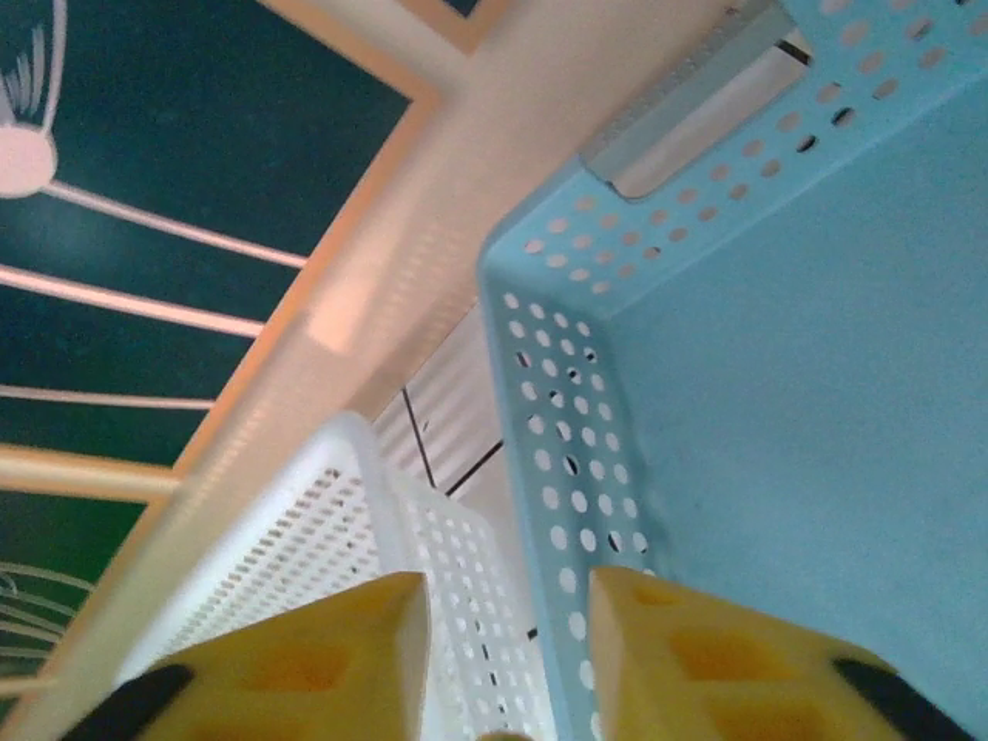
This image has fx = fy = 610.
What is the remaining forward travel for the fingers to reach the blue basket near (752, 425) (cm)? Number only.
13.8
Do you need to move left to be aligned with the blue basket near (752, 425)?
No.
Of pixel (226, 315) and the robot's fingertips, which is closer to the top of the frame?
Pixel (226, 315).
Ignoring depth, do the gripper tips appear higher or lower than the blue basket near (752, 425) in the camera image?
Lower.
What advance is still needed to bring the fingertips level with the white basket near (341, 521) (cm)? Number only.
19.4
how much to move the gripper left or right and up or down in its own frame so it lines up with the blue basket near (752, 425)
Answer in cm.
right by 9.9, then down by 5.1
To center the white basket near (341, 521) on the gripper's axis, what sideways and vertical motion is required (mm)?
left by 86, then down by 146
